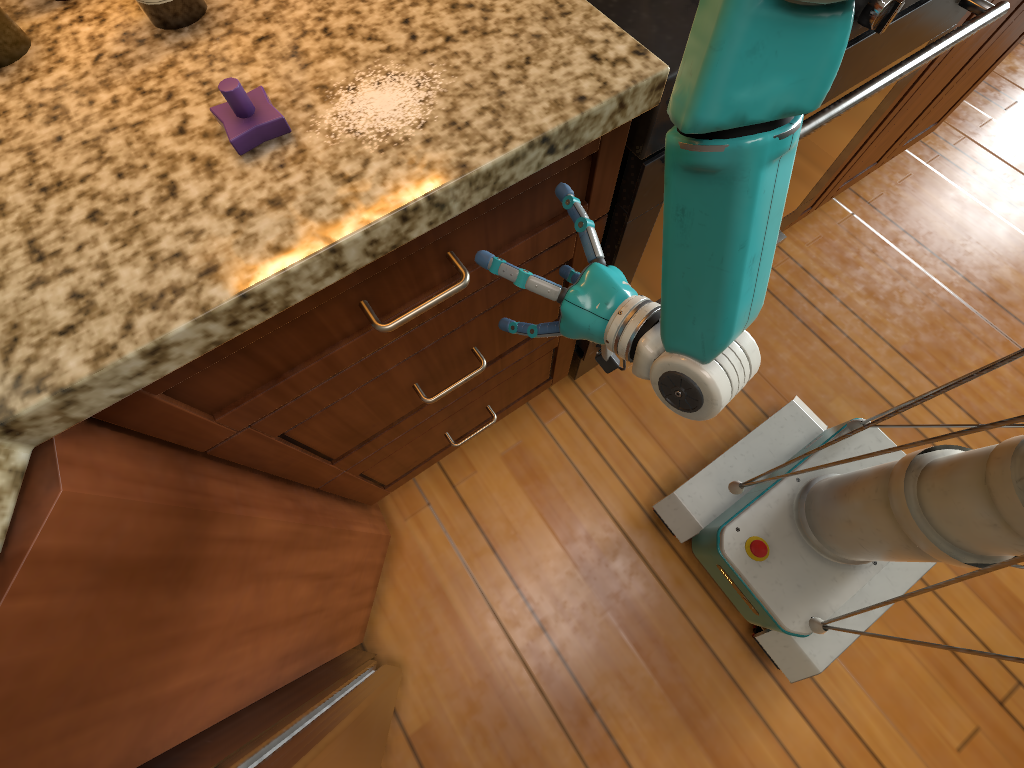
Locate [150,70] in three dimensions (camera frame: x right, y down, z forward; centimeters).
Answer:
(-35.3, -30.6, 43.0)

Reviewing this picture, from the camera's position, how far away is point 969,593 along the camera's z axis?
105.7 cm

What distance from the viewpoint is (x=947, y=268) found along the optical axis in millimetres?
1385

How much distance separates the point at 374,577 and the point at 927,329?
1707mm

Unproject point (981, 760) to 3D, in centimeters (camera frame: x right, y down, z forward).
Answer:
(100.5, 80.6, 94.2)

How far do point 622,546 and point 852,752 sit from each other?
2.034 feet

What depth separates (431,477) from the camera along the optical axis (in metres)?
1.186

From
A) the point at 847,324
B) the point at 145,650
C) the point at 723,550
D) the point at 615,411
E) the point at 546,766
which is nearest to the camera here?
the point at 145,650

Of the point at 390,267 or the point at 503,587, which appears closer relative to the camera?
the point at 390,267

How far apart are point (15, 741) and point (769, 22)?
649 mm

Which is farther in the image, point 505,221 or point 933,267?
point 933,267

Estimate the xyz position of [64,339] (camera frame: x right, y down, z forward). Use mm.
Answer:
(-329, -33, 324)

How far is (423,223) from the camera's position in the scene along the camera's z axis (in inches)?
15.20

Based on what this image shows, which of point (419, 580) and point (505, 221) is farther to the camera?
point (419, 580)

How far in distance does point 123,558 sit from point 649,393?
3.763 feet

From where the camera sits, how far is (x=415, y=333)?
568mm

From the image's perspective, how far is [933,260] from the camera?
4.581ft

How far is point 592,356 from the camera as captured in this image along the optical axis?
44.54 inches

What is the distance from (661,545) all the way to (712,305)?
3.160ft

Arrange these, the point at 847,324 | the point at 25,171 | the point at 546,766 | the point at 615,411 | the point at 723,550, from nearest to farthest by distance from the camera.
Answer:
the point at 25,171, the point at 723,550, the point at 546,766, the point at 615,411, the point at 847,324

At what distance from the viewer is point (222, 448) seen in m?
0.519

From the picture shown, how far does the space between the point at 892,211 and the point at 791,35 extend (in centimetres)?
175.8

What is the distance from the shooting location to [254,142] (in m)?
0.385
